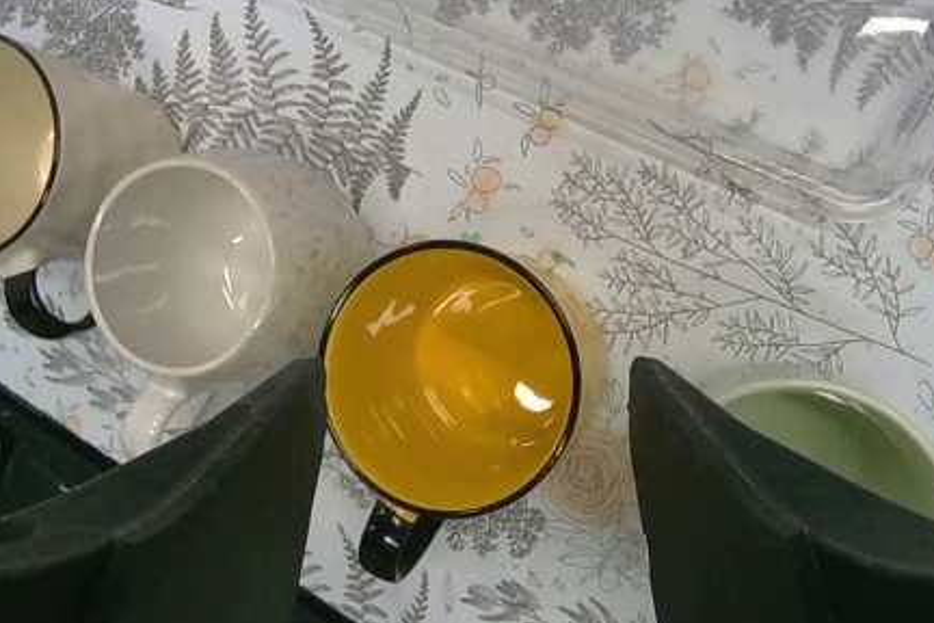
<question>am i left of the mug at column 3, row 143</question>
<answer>no</answer>
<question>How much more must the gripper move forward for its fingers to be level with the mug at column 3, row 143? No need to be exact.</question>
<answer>0.19 metres</answer>
